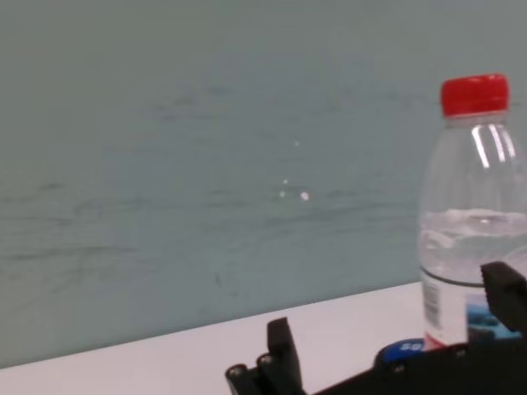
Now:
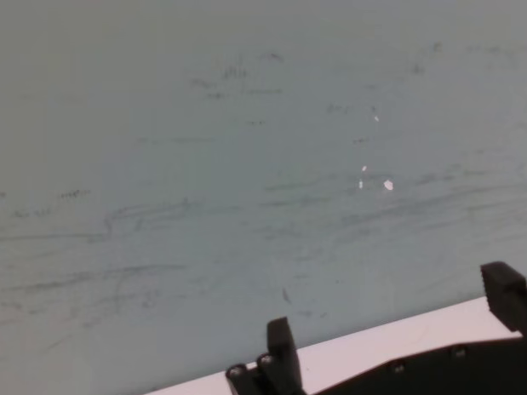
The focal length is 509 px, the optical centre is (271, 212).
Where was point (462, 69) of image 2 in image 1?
[367, 110]
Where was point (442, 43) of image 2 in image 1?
[351, 90]
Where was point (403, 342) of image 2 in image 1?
[306, 319]
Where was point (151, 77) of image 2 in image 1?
[120, 100]
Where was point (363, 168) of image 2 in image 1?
[285, 181]
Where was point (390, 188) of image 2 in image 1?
[306, 198]
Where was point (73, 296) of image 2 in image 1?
[44, 266]
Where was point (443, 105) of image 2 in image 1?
[351, 137]
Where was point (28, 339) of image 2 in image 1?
[6, 297]
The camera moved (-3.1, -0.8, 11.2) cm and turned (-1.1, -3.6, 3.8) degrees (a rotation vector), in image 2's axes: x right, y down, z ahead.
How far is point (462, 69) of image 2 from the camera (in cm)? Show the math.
Same point in image 1: (367, 110)
Lens distortion: small
Without the rotation = (367, 110) rotated by (1.1, 3.6, -3.8) degrees = (394, 91)
Shift in x = 394 - 462 = -68 px
Pixels from centre = 394 - 271 = 123 px
Depth = (focal length * move right - pixels from centre * move ahead) / shift = (509 * (-3.1) - 123 * 11.2) / (-68) = (-1577.9 - 1377.6) / (-68) = -2955.5 / (-68) = 43.5 cm
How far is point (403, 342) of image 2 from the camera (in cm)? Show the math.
Same point in image 1: (306, 319)
Lens distortion: small
Without the rotation = (306, 319) rotated by (1.1, 3.6, -3.8) degrees = (345, 306)
Shift in x = 345 - 403 = -58 px
Pixels from centre = 345 - 271 = 74 px
Depth = (focal length * move right - pixels from centre * move ahead) / shift = (509 * (-3.1) - 74 * 11.2) / (-58) = (-1577.9 - 828.8) / (-58) = -2406.7 / (-58) = 41.5 cm
